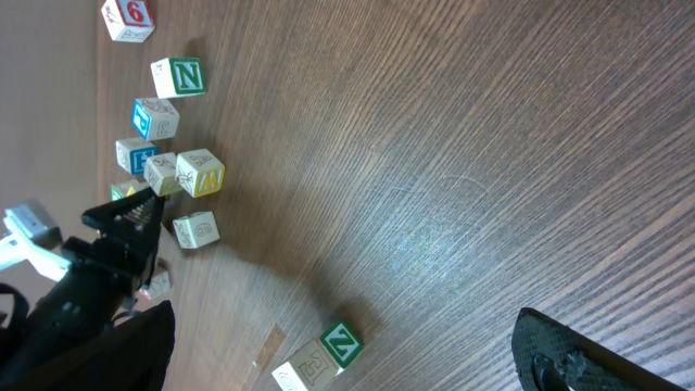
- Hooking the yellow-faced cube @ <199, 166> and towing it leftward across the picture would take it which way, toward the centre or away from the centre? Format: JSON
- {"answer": "away from the centre"}
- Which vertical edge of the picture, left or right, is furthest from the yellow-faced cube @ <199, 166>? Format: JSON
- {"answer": "right"}
